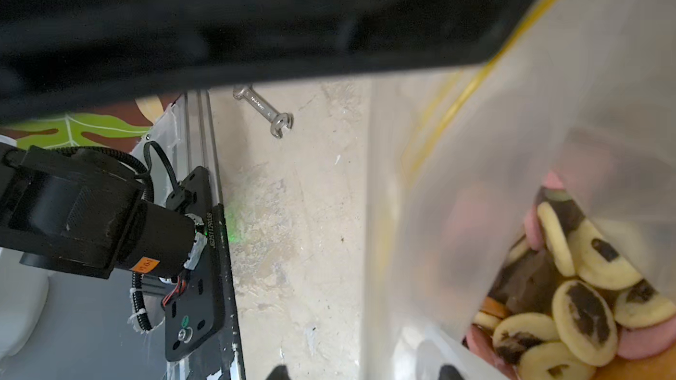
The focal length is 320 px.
the cookie at column 586, row 311 est. width: 21 mm
camera range to the cookie at column 586, row 311: 126 mm
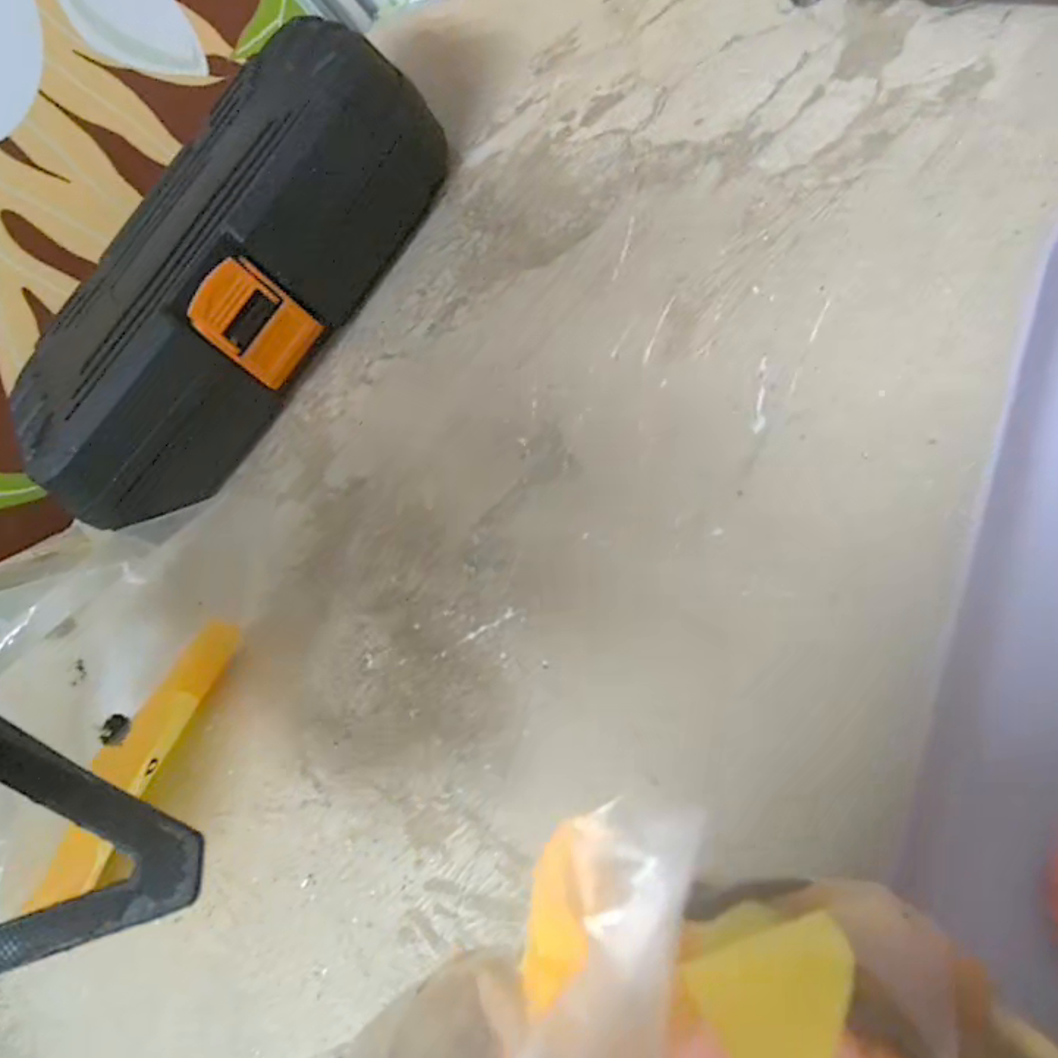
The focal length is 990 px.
camera range to the black case at column 232, row 282: 433 mm
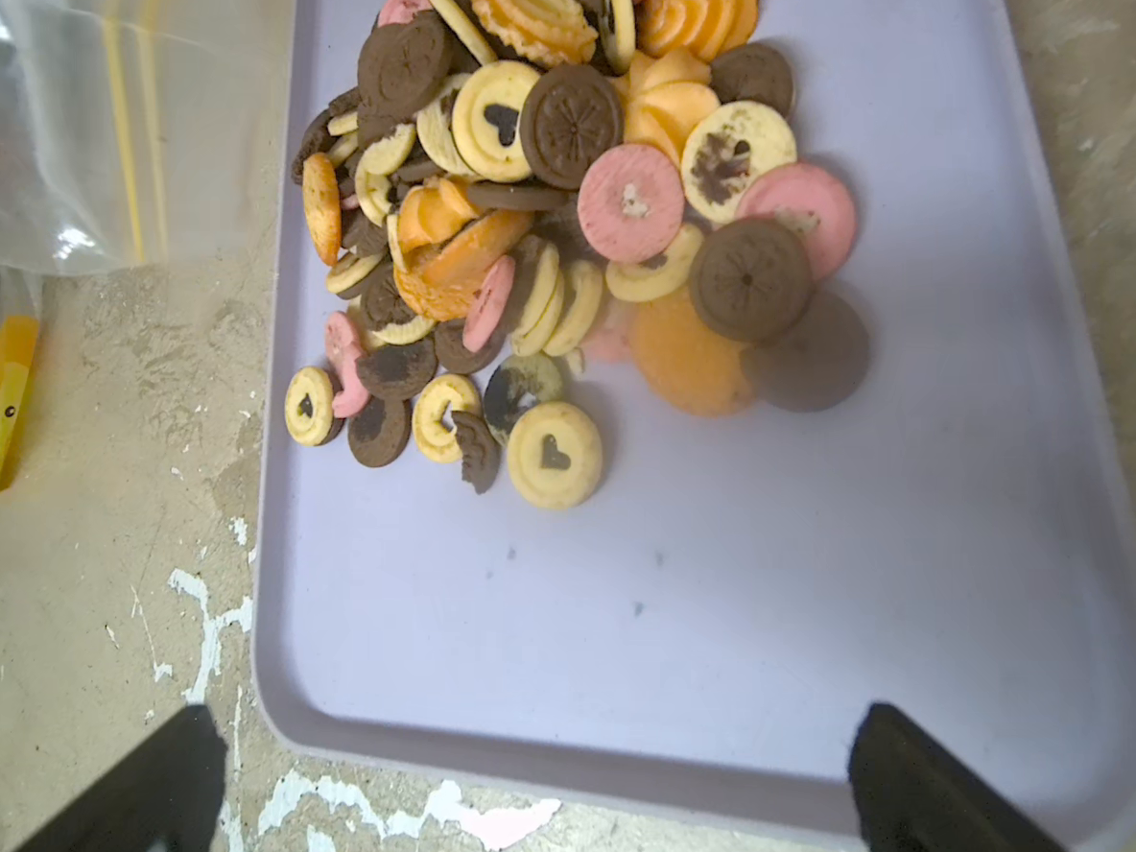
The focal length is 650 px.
camera range to the cookie at column 562, row 151: 182 mm
